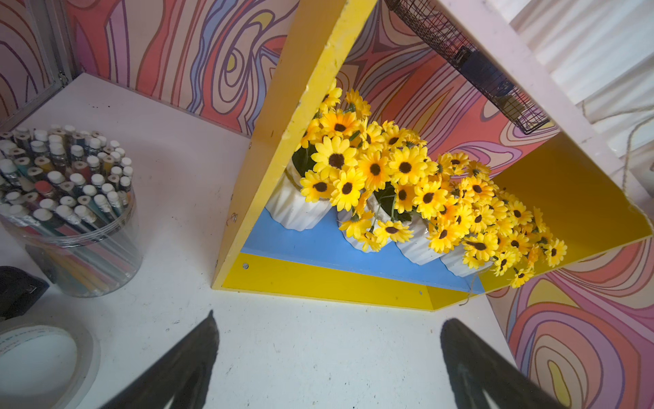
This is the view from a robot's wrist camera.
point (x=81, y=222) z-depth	0.18 metres
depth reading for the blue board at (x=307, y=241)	0.31 metres
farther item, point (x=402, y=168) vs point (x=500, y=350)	point (x=500, y=350)
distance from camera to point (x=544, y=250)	0.35 metres
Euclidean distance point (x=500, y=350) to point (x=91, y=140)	0.92 metres
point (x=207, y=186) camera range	0.44 metres
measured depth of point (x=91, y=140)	0.19 metres
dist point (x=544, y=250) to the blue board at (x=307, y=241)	0.36 metres
